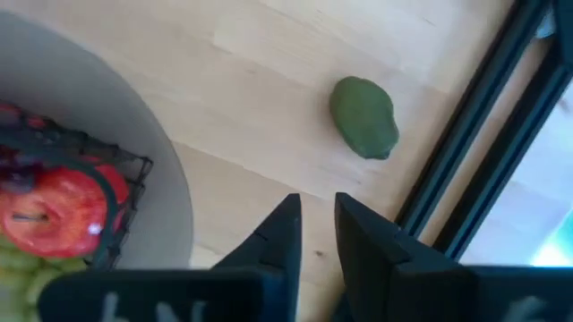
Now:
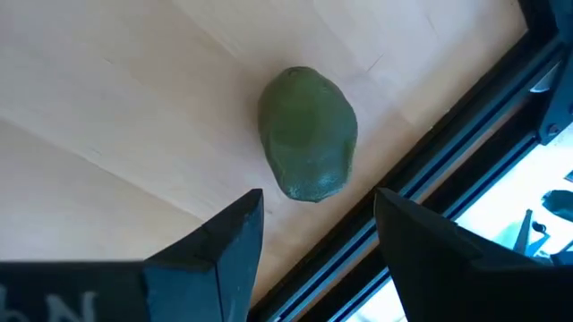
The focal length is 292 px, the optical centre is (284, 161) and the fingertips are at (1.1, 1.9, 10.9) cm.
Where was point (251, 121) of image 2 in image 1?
[327, 120]
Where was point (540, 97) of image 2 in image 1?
[553, 39]
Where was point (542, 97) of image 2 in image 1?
[556, 38]
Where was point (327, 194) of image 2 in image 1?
[388, 148]
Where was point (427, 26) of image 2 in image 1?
[428, 25]
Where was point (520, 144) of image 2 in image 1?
[554, 78]
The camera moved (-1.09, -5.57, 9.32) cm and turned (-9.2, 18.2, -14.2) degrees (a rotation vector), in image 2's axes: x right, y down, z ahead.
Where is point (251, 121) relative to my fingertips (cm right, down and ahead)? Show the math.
In image 1: (327, 120)
Lens distortion: small
With the camera's turn undone = (327, 120) rotated by (9.2, -18.2, 14.2) degrees = (249, 72)
Disparity in y = 72 - 121 = -49 px
Pixels from centre = 72 - 161 = -89 px
Depth = (focal length · move down - pixels from centre · move ahead) / disparity = (292 · (-5.57) - (-89) · 9.32) / (-49) = (-1626.44 - (-829.48)) / (-49) = -796.96 / (-49) = 16.3 cm
Right of the camera = (x - centre x) · depth / focal length = (251 - 284) · 16.3 / 292 = -1.8 cm
Down from the camera = (y - centre y) · depth / focal length = (121 - 161) · 16.3 / 292 = -2.2 cm
Offset = (right, down, depth) - fingertips = (-1.8, -2.2, 16.3) - (1.1, 1.9, 10.9) = (-2.9, -4.1, 5.4) cm
Between the fingers? no
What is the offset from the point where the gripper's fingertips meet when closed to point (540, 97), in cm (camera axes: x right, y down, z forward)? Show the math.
In image 1: (553, 39)
Lens distortion: small
With the camera's turn undone = (553, 39) rotated by (9.2, -18.2, 14.2) degrees = (448, 64)
Disparity in x = 448 - 540 = -92 px
Pixels from centre = 448 - 284 = 164 px
Depth = (focal length · move right - pixels from centre · move ahead) / disparity = (292 · (-1.09) - 164 · 9.32) / (-92) = (-318.28 - 1528.48) / (-92) = -1846.76 / (-92) = 20.1 cm
Right of the camera ≈ 18.0 cm
Down from the camera ≈ -4.4 cm
Offset = (right, down, depth) - fingertips = (18.0, -4.4, 20.1) - (1.1, 1.9, 10.9) = (16.9, -6.3, 9.2) cm
Between the fingers? no
